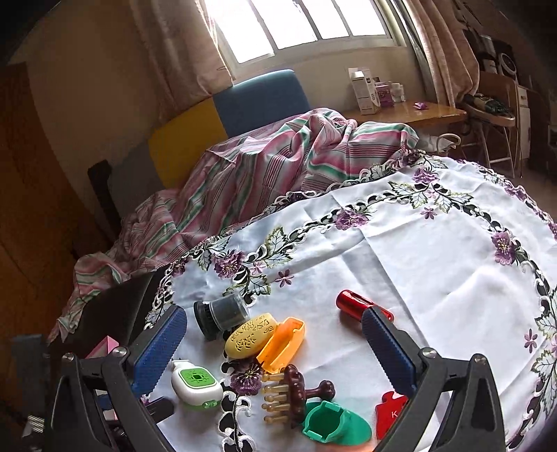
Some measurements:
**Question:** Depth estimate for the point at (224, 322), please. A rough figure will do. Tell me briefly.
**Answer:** The camera is separated from the point at (224, 322) by 0.26 m.

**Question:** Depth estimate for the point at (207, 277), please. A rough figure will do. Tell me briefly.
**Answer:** The camera is separated from the point at (207, 277) by 0.38 m.

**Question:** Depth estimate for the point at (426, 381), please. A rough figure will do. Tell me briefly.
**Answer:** The camera is separated from the point at (426, 381) by 0.05 m.

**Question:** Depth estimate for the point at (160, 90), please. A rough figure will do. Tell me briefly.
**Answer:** The camera is separated from the point at (160, 90) by 0.79 m.

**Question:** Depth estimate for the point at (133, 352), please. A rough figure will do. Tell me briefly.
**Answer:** The camera is separated from the point at (133, 352) by 0.06 m.

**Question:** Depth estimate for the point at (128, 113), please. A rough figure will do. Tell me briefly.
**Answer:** The camera is separated from the point at (128, 113) by 0.86 m.

